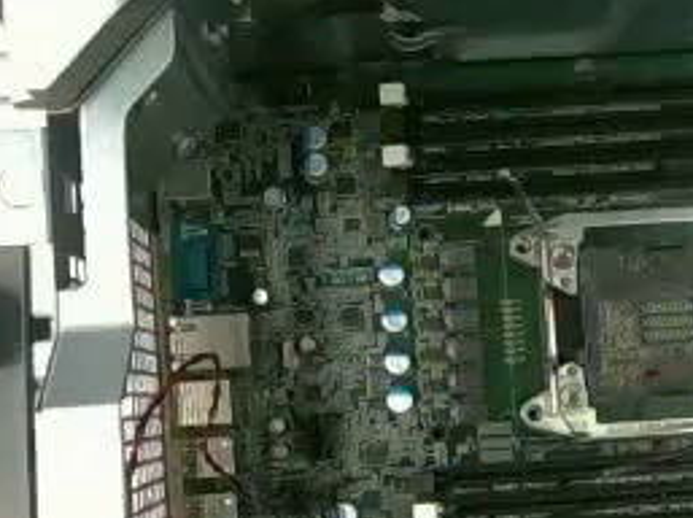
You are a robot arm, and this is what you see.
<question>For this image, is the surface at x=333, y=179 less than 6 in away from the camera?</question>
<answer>Nope.</answer>
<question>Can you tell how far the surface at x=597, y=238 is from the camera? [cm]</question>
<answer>35.8 cm.</answer>
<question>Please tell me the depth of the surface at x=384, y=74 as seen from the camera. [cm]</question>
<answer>36.9 cm.</answer>
